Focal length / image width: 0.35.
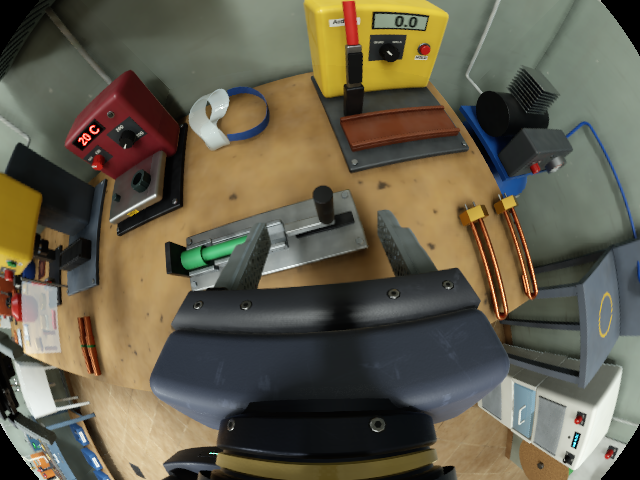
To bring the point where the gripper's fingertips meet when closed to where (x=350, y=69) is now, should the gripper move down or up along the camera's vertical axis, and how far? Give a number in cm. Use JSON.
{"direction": "up", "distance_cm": 24.8}

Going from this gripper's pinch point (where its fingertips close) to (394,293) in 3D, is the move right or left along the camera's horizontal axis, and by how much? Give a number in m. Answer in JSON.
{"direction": "right", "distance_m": 0.023}

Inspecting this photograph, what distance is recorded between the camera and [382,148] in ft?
1.172

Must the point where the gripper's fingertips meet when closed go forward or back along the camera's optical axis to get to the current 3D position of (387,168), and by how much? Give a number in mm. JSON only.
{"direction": "forward", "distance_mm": 199}

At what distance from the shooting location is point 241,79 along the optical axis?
42.3cm

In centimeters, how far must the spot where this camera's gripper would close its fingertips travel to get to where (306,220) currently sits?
14.1

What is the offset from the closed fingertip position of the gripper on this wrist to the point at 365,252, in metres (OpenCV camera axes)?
(0.067, 0.028, 0.168)

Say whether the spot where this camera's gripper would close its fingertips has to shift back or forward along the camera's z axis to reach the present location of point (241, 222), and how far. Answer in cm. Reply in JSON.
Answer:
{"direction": "forward", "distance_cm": 18.1}

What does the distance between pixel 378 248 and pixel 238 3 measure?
537mm

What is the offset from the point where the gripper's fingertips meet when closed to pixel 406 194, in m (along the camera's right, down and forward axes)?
(0.143, -0.067, 0.185)

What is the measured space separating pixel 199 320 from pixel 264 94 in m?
0.531

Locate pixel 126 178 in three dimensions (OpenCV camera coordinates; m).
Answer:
(-0.430, -0.137, 0.349)

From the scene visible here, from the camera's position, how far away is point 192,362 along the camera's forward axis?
5.1 centimetres

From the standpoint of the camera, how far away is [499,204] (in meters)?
0.304

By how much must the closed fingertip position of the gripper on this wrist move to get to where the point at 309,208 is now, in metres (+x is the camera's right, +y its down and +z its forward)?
(-0.018, -0.039, 0.177)

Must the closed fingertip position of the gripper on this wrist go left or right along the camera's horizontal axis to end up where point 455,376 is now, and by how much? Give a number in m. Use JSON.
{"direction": "right", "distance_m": 0.032}

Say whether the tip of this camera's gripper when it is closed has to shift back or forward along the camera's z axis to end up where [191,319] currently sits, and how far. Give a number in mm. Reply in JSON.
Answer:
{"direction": "back", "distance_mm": 96}

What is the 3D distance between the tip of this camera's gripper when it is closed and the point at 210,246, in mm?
225

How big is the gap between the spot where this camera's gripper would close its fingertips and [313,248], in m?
0.164

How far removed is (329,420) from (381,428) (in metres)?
0.010
